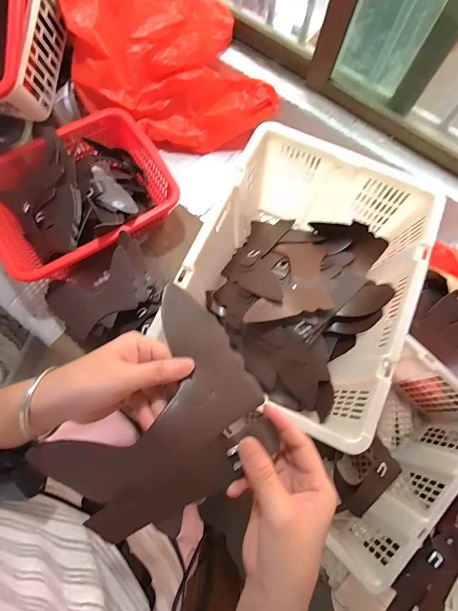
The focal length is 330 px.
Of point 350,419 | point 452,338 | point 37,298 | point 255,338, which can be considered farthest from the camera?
point 37,298

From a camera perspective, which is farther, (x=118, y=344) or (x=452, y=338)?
(x=452, y=338)

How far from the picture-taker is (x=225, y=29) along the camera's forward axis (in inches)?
31.52

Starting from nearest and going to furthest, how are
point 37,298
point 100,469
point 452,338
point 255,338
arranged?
point 100,469 < point 255,338 < point 452,338 < point 37,298

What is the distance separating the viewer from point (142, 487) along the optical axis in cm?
27.2

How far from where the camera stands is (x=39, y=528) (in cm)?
31.4

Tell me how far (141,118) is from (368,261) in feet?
2.15

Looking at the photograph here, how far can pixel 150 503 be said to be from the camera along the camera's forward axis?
0.888 feet

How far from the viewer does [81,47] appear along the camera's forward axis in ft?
2.33

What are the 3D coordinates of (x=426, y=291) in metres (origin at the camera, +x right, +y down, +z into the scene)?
(0.408, -0.028, 0.684)

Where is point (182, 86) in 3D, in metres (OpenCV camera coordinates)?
(-0.113, -0.533, 0.804)

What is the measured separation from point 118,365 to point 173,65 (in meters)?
0.84

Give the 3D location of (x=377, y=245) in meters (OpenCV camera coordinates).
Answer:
(0.257, -0.104, 0.573)

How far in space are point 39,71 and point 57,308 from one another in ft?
1.62

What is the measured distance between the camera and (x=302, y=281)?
531mm

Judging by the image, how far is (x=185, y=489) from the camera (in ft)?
0.88

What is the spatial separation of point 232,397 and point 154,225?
589mm

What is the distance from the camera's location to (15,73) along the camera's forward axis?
1.972 ft

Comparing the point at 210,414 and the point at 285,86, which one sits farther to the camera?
the point at 285,86

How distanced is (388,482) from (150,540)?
451 mm

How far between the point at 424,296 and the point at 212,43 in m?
0.77

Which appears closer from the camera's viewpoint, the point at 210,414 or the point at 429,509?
the point at 210,414

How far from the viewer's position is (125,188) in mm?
738
